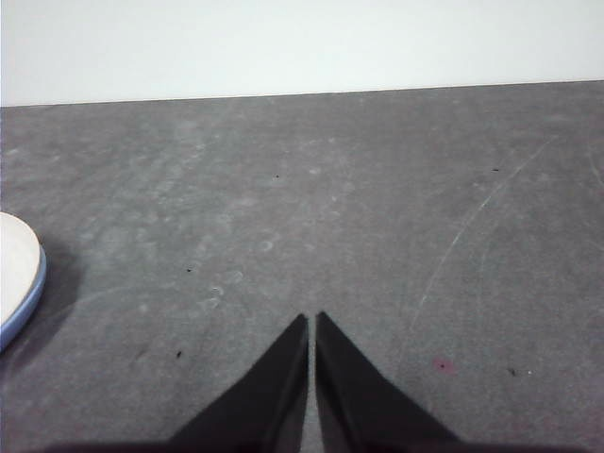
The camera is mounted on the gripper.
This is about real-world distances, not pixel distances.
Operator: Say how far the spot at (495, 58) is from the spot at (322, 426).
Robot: 68.0 cm
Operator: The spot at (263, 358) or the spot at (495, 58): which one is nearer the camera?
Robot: The spot at (263, 358)
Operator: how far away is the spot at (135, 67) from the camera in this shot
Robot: 68.4 cm
